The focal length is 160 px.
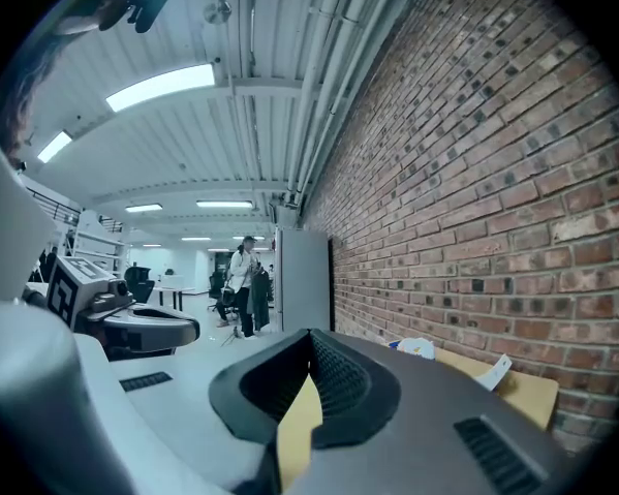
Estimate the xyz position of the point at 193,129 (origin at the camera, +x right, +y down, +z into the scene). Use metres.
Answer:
(-1.562, -1.605, 1.556)

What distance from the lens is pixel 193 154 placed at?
1999 millimetres

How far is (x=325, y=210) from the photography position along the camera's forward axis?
200.8cm

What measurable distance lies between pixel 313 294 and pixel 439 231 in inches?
49.80

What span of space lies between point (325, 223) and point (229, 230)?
3.223m

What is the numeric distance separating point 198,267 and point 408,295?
476.1cm

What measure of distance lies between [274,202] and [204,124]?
86.39 inches

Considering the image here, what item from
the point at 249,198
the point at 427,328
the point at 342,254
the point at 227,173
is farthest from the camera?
the point at 249,198

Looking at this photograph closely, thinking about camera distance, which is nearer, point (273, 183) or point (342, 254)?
point (342, 254)

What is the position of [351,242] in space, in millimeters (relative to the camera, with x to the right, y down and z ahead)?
(349, -43, 1264)

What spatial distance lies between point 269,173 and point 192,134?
1446 millimetres

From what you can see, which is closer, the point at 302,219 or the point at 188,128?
the point at 188,128

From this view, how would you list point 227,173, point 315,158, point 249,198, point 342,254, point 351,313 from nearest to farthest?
point 351,313 → point 342,254 → point 315,158 → point 227,173 → point 249,198

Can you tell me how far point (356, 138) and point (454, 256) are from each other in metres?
1.184

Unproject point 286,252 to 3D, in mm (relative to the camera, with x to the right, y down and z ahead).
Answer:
(-229, 52, 1561)

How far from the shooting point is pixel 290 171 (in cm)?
216.7

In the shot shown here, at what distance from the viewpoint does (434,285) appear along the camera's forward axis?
51.6cm

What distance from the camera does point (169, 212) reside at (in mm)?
3527

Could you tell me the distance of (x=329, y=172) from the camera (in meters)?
1.860

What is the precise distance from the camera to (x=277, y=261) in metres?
1.534

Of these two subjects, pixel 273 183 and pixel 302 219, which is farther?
pixel 302 219

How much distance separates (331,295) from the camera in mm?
1686

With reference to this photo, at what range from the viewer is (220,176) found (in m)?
2.683
